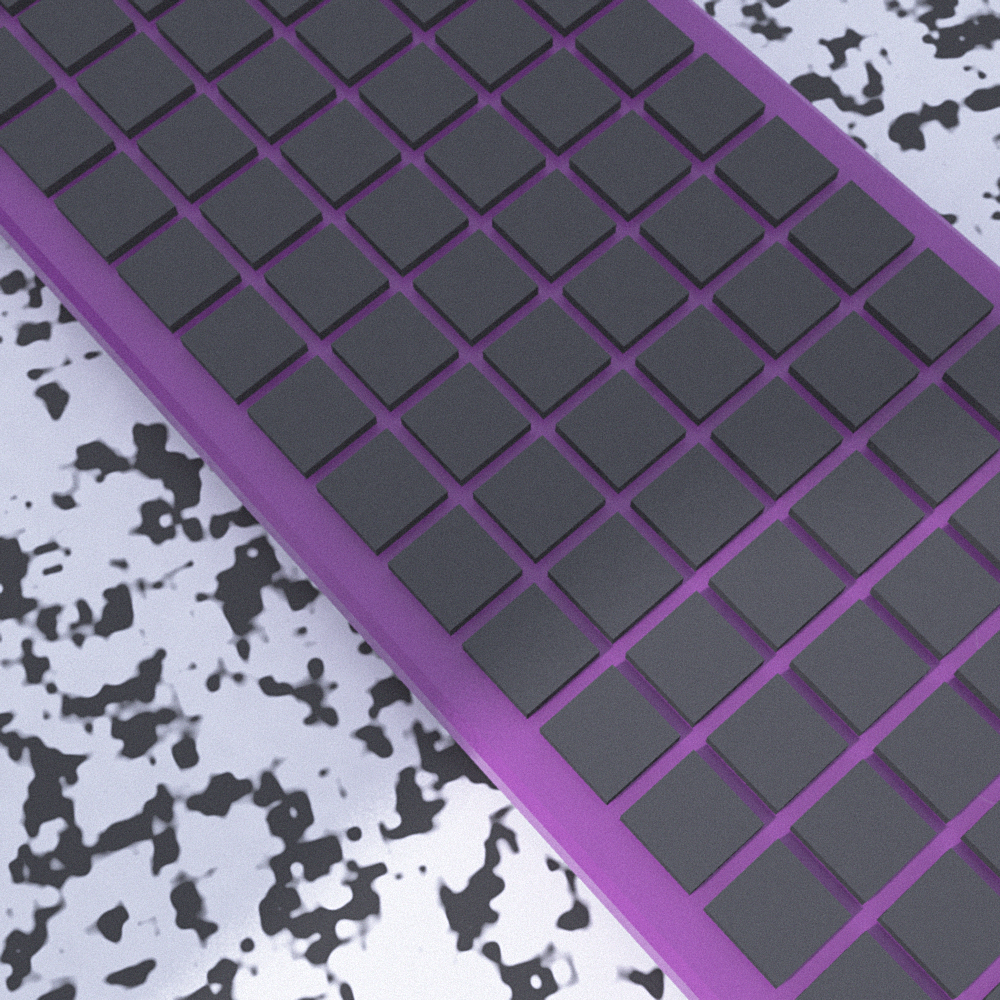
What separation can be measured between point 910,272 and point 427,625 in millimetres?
107

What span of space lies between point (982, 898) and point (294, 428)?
0.447ft

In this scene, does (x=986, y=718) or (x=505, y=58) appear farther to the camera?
(x=505, y=58)

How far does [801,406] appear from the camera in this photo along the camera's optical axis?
29.6 cm

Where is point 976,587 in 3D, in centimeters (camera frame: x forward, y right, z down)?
(28.3, 7.9, 1.4)

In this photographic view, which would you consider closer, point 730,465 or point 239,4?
point 730,465

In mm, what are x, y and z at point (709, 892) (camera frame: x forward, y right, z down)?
(269, 33, 61)

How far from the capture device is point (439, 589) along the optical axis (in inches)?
11.22

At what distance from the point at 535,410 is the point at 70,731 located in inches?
3.84

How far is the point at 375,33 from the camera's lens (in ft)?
1.07

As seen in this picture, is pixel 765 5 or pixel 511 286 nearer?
pixel 511 286

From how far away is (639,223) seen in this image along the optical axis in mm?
314

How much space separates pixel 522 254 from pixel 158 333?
0.220 ft

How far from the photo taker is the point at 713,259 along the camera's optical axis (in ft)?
1.01

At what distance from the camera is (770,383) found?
0.30 meters

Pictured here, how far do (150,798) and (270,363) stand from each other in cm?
7.8

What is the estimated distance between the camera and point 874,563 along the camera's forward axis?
0.29 meters

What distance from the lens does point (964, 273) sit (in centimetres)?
30.9

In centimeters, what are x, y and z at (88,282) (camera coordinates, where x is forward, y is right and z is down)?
(31.1, -7.5, -4.0)

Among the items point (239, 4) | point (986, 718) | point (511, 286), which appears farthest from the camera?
point (239, 4)

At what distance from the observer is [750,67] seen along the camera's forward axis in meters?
0.33

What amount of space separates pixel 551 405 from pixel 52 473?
9.3 centimetres

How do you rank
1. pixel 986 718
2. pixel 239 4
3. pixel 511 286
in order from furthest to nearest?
pixel 239 4 → pixel 511 286 → pixel 986 718
